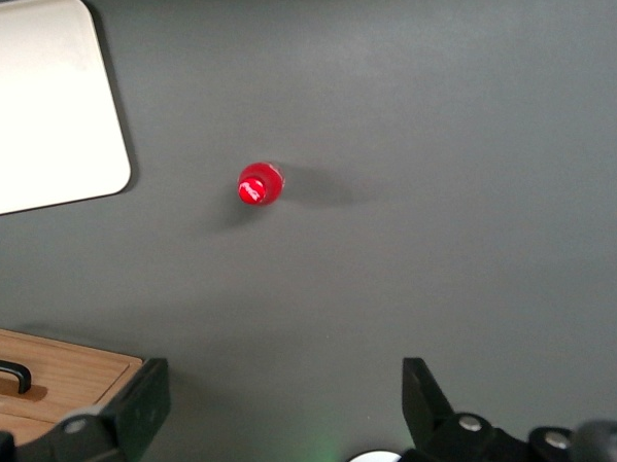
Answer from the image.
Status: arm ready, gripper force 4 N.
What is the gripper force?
The gripper force is 4 N.
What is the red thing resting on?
It is on the grey surface.
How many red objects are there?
There is one red object.
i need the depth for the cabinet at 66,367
0.570m
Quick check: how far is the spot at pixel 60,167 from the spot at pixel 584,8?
0.765m
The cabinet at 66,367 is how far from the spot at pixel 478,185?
0.659m
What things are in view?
Red bottle, white tray-like panel, wooden item with black handle, black gripper
